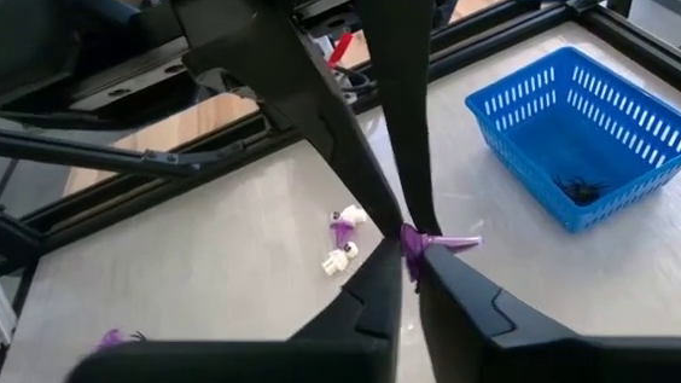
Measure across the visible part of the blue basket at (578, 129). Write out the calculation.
Real span ≈ 11.5 cm
Edge pixels: (520, 178), (633, 85)
Span in pixels = √((633 − 520)² + (178 − 85)²) = 146 px
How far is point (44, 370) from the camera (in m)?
0.380
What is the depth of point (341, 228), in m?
0.373
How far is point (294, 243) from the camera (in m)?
0.388
